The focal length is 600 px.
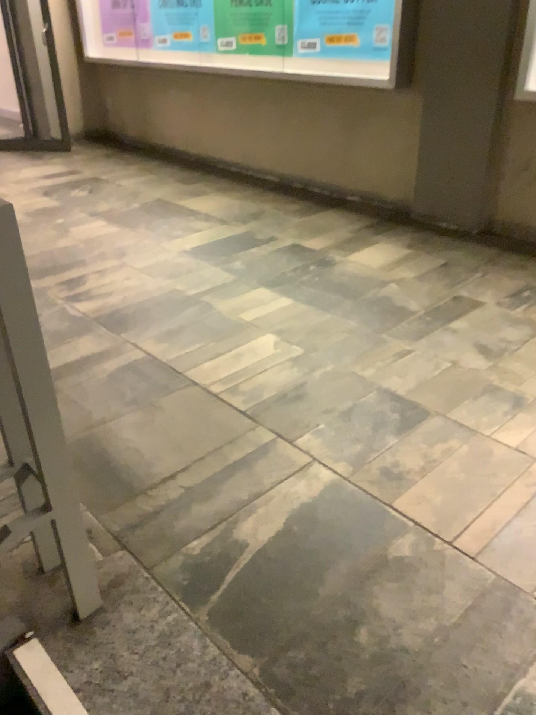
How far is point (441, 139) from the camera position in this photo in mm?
3455

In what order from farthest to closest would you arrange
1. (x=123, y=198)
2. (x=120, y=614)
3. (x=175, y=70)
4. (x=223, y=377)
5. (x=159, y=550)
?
(x=175, y=70) → (x=123, y=198) → (x=223, y=377) → (x=159, y=550) → (x=120, y=614)

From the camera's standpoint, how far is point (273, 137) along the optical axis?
4.57 meters

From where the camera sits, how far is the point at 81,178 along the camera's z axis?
474cm

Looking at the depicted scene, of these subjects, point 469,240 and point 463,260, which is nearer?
point 463,260

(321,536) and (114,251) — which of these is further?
(114,251)

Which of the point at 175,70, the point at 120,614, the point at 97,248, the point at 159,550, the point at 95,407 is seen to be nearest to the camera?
the point at 120,614

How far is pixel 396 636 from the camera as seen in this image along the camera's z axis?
1241 millimetres

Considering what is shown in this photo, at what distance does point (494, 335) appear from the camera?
2.38m

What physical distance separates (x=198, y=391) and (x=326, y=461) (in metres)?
0.56

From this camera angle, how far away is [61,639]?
49.4 inches

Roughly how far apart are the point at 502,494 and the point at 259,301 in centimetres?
141

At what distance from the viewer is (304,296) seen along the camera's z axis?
8.94ft

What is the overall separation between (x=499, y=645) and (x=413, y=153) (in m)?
3.11

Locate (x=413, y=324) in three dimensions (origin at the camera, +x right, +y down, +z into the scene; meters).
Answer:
(0.60, -0.11, 2.47)

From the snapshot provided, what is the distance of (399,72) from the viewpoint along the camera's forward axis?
3.56 m

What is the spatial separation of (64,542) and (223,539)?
16.1 inches

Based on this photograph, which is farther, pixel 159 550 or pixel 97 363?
pixel 97 363

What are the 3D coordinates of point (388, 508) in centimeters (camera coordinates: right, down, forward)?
(32, 41, 157)

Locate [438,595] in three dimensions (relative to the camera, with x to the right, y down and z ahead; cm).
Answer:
(38, 54, 133)

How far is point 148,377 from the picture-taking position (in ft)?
7.11

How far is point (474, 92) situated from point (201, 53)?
2.52 metres

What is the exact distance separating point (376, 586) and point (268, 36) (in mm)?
4046
